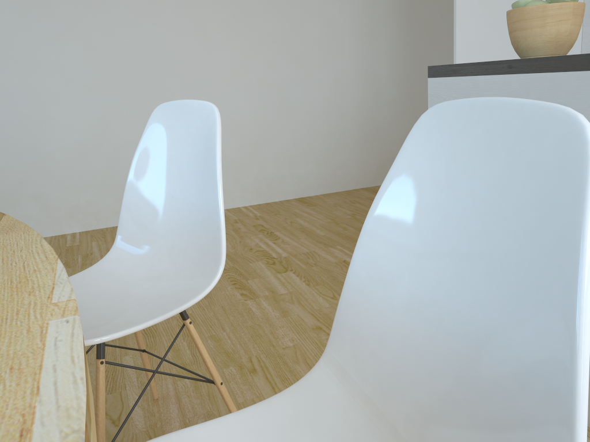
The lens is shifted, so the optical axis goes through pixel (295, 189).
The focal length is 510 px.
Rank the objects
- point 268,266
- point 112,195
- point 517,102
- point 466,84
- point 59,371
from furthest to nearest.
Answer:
point 112,195, point 268,266, point 466,84, point 517,102, point 59,371

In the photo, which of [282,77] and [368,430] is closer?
[368,430]

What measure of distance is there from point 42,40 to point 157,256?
2.53m

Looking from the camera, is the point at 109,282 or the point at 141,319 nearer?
the point at 141,319

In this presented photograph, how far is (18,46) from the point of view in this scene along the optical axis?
10.5 feet

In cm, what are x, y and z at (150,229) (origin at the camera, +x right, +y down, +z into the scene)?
(-39, 11, 137)

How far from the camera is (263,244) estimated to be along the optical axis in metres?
2.99

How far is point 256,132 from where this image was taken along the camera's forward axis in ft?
12.7

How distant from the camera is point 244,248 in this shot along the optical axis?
9.63 ft

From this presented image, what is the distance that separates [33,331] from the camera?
1.50 feet

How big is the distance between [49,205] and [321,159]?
2.02 m

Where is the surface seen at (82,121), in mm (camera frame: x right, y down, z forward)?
(-1419, -449, 3408)

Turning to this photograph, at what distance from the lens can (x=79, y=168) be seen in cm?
345

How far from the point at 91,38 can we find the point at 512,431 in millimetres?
3471

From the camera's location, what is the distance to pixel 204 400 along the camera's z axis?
1544 mm

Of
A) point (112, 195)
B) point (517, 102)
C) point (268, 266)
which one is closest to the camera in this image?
point (517, 102)

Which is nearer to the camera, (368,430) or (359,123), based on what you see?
(368,430)

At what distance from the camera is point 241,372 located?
168 centimetres

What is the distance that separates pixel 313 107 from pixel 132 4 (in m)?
1.50

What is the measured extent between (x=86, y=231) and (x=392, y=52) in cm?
274

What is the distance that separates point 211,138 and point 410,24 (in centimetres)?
344

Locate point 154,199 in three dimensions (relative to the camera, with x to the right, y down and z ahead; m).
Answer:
(-0.38, 0.03, 1.37)

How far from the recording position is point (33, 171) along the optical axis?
335cm
